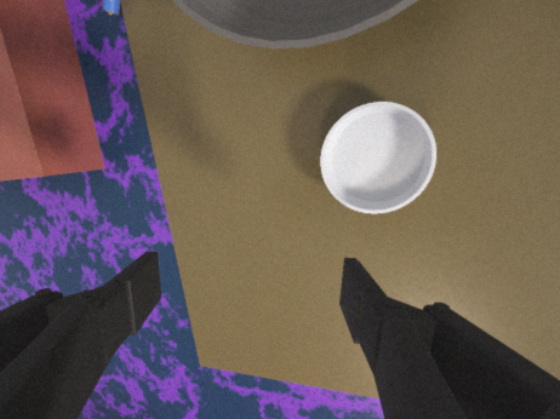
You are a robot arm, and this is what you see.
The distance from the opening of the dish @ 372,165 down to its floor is 0.012 metres.
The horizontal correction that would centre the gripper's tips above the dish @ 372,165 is 0.069 metres.
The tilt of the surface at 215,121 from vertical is 90 deg.
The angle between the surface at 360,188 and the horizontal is 0 deg.
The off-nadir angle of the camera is 24 deg.
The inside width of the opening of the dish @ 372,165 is 0.055 metres.
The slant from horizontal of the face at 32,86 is 90 deg.
